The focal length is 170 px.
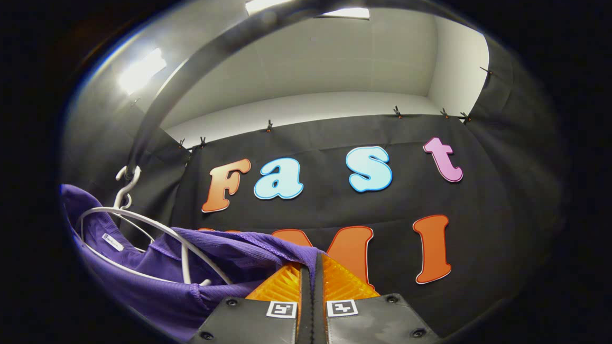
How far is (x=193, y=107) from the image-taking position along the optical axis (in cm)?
219.4

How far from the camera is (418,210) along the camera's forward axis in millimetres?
534

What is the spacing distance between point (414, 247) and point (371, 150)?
0.53 metres

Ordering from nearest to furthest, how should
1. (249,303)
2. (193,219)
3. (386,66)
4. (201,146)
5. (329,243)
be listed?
1. (249,303)
2. (329,243)
3. (193,219)
4. (201,146)
5. (386,66)

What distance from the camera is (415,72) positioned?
161.7cm

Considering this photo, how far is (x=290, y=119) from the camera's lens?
2.02 m

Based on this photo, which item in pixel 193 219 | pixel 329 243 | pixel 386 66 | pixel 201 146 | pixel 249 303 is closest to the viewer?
pixel 249 303

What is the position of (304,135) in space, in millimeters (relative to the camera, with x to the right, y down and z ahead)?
(-8, -248, 978)

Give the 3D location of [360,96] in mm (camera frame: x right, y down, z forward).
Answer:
(773, -1239, 2124)

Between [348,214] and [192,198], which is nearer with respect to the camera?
[348,214]

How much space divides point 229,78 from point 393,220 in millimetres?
2566

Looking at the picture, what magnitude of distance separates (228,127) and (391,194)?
7.392 ft

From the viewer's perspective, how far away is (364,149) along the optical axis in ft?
2.58

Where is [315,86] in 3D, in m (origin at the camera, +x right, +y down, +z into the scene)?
(0.128, -1.416, 2.196)

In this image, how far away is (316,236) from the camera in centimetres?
59.2

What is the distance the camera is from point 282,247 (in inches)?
5.18

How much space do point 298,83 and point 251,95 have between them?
29.29 inches

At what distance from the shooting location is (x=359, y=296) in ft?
0.23

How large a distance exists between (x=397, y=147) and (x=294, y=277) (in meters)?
0.83

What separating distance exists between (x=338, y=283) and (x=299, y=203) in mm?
621

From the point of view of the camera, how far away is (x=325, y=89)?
224.5cm

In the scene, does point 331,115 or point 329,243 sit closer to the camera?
point 329,243

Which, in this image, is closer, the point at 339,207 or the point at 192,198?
the point at 339,207
